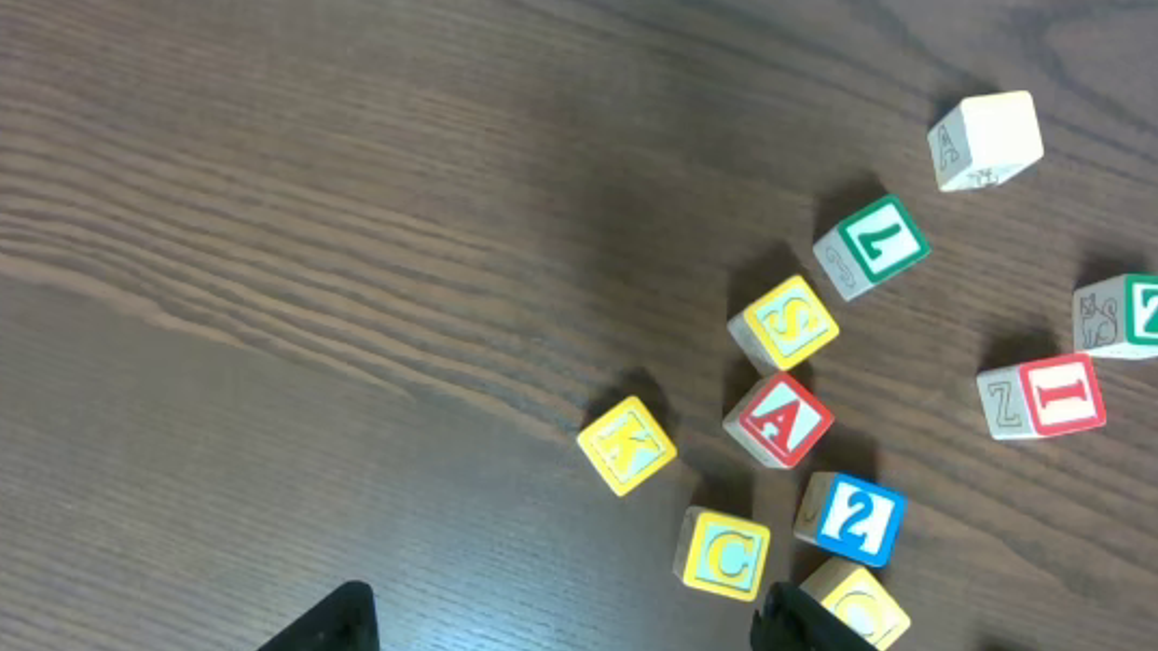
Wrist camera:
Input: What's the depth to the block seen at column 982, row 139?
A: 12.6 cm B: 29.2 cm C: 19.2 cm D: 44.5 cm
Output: B
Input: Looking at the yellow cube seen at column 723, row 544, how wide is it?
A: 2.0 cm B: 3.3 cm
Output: B
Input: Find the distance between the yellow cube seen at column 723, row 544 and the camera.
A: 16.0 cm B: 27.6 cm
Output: B
